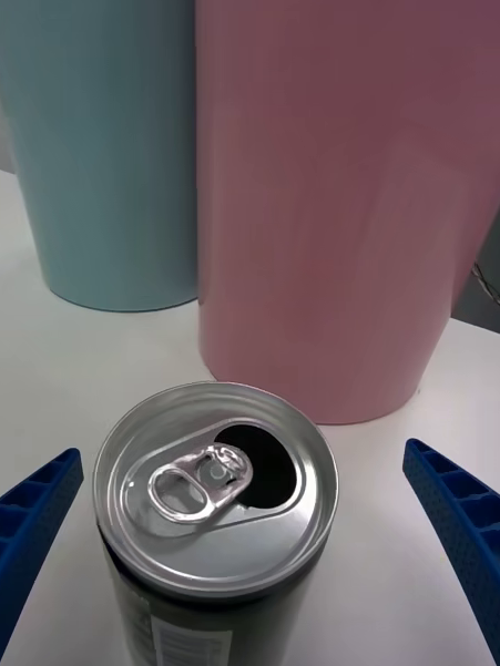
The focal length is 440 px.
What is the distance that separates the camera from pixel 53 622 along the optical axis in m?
0.15

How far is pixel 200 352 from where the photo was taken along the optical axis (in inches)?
11.08

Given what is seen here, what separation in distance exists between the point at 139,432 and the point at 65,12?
8.19 inches

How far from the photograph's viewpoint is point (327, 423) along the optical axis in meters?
0.24

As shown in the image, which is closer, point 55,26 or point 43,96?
point 55,26

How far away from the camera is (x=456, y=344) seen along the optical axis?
0.31 metres

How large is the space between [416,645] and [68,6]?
0.31 meters

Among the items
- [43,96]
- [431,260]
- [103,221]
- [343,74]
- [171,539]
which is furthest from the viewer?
[103,221]

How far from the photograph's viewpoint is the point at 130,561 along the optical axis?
0.08m

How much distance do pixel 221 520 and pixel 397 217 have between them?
0.13 meters

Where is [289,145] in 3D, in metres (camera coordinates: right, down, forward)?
(0.014, -0.068, 0.158)

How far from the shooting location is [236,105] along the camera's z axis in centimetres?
16.4

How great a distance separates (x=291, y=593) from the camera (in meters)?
0.09

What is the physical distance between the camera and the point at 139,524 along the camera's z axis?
8.4 centimetres

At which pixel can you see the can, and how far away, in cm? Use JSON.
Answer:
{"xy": [215, 520], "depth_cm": 8.7}

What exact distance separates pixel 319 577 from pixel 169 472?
0.12m

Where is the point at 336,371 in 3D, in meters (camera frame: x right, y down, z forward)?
(0.043, 0.019, 0.216)

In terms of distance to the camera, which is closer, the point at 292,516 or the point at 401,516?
the point at 292,516
